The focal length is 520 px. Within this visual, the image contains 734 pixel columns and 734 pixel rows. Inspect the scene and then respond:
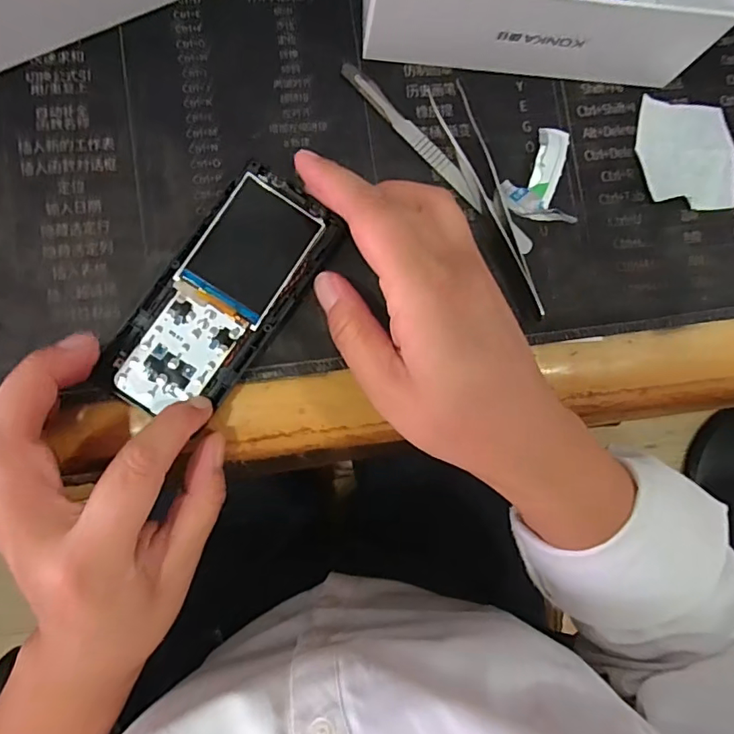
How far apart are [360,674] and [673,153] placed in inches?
12.09

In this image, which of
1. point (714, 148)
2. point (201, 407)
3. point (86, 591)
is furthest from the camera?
point (714, 148)

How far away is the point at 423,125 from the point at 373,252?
0.114 m

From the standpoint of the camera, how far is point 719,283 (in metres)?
0.292

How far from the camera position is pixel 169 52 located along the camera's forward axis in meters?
0.255

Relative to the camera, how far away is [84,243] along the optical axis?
242mm

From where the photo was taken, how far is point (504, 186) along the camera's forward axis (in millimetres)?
263

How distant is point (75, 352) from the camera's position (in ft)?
0.652

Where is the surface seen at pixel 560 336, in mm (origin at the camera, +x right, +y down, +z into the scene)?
(102, -16, 275)

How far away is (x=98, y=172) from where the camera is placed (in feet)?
0.804

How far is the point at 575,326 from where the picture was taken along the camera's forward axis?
10.88 inches

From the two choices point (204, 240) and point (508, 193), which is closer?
point (204, 240)

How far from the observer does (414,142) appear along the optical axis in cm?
27.0

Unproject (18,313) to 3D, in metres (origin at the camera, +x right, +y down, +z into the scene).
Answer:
(-0.160, -0.025, 0.237)

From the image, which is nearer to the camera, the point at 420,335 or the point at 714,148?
the point at 420,335

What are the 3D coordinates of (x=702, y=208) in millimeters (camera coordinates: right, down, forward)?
(187, -88, 290)

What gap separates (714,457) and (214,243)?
1.307 meters

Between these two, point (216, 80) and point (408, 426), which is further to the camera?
point (216, 80)

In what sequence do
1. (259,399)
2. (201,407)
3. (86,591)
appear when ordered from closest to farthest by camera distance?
(86,591) → (201,407) → (259,399)

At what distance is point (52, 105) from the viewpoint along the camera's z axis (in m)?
0.245

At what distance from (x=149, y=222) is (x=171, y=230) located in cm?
1.1

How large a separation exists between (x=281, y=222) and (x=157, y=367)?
8.8cm

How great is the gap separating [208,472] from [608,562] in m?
0.184
